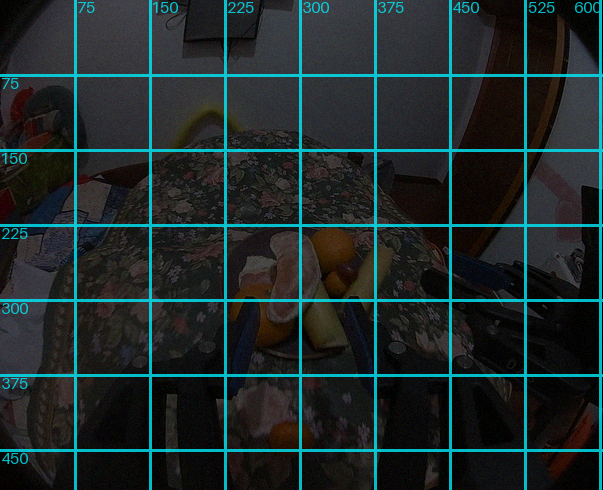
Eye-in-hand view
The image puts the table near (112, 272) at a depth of 249 mm.
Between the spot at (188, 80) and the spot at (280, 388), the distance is 1435 mm.
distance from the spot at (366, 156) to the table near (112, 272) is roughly 1791 mm
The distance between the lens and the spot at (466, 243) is 1536 mm.
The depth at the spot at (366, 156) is 1692 mm.
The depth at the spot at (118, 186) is 680 mm.
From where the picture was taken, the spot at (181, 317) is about 233 mm away.
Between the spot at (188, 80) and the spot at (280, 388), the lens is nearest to the spot at (280, 388).
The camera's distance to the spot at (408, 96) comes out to 1360 mm.
